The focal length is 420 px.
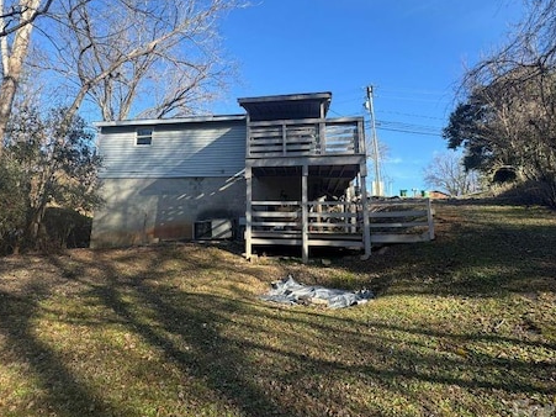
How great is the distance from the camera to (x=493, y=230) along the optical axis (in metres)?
11.2

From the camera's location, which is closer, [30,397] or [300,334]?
[30,397]

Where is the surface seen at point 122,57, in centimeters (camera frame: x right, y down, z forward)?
(-609, -591, 1579)

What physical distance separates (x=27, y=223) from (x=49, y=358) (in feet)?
30.8

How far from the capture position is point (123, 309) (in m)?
6.41

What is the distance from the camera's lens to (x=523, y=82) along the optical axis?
7597mm

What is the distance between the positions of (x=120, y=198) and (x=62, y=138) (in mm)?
3189

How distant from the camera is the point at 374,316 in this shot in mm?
6329

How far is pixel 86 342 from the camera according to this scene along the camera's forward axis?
493 cm

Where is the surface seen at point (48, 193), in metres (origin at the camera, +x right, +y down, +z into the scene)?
(-7.05, -0.47, 12.52)

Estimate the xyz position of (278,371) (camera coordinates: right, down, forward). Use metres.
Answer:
(-0.01, 1.63, 4.41)

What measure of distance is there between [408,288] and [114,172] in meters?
11.6

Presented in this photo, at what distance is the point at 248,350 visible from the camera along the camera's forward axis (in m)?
4.95

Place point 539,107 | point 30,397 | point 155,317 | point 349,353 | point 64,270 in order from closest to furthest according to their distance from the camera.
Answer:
point 30,397, point 349,353, point 155,317, point 64,270, point 539,107

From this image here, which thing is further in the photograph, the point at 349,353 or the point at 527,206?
the point at 527,206

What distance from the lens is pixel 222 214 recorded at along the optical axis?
48.1ft

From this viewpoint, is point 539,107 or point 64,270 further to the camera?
point 539,107

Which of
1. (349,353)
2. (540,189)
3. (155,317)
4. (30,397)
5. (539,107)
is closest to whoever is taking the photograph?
(30,397)

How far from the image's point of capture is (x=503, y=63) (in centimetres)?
820

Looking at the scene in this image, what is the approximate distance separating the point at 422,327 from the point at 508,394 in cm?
184

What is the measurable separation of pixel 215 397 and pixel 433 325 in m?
3.26

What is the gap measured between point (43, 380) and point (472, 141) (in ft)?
94.1

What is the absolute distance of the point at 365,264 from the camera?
10250mm
